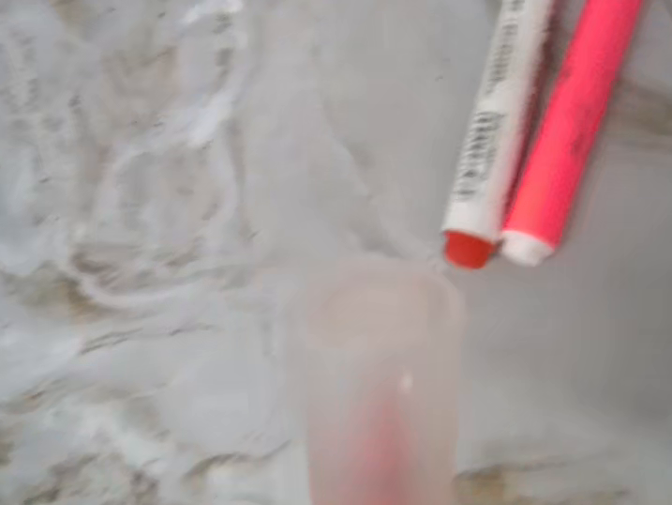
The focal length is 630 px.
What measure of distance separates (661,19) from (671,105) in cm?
2.5

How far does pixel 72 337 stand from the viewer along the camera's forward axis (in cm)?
23.9

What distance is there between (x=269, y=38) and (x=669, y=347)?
16.4cm

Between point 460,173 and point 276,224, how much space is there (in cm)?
6.7

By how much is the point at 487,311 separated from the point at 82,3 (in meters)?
0.203

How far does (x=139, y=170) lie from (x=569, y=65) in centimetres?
15.5

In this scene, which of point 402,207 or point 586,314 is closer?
point 586,314

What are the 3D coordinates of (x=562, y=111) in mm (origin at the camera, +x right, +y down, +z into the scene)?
(64, -36, 172)

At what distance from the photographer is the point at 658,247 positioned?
16.9 centimetres

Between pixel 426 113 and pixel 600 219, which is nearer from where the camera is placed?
pixel 600 219

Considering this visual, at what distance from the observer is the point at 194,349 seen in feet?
0.719

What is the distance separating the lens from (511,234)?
0.566 feet

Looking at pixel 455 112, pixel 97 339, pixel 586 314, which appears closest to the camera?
pixel 586 314

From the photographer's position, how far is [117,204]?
0.243 m

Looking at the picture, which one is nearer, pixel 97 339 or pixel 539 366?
pixel 539 366

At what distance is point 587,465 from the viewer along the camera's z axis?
0.166 metres

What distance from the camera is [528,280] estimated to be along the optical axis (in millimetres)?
181

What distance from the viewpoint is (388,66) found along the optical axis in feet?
0.695

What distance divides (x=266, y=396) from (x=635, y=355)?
0.113m

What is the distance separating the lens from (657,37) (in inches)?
7.08

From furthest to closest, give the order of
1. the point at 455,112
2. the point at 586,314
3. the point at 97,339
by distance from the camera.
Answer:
the point at 97,339 → the point at 455,112 → the point at 586,314

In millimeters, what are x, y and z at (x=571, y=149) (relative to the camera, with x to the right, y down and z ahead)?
(66, -26, 170)

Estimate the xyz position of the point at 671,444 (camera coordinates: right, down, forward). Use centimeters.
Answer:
(8.9, 4.8, 15.9)
